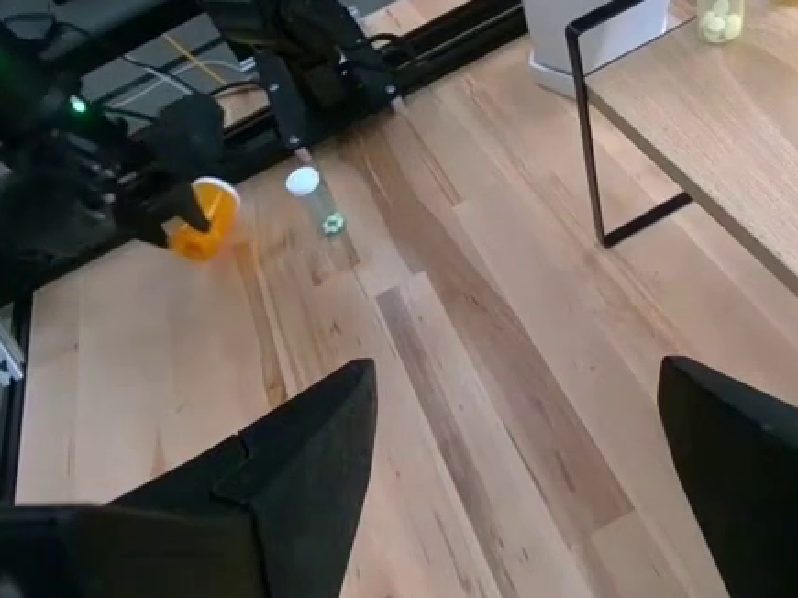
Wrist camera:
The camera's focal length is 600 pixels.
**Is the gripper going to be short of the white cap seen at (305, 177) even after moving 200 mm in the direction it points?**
yes

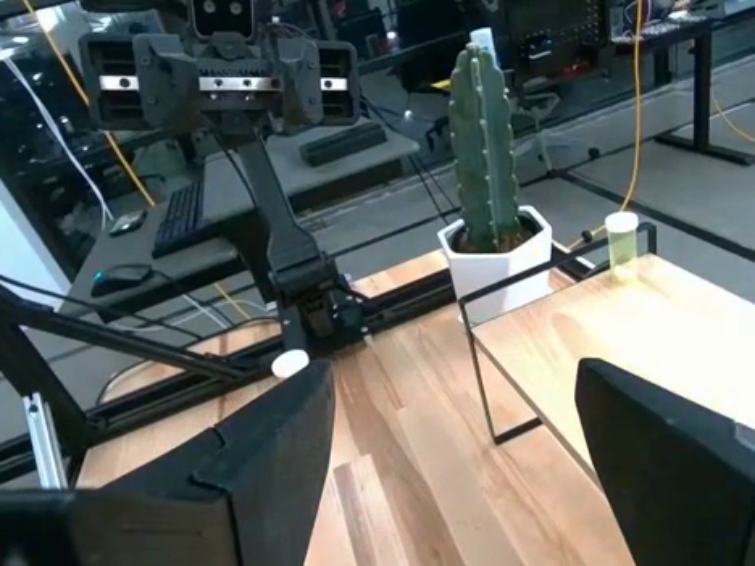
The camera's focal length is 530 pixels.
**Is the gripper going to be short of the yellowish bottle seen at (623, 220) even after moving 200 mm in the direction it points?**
yes

